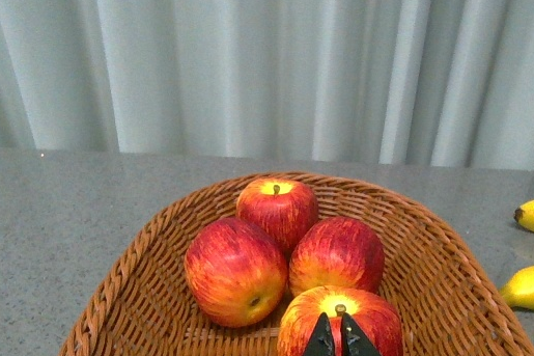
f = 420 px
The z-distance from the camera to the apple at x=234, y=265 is 26.3 centimeters.
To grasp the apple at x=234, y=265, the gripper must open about 7.3 centimeters.
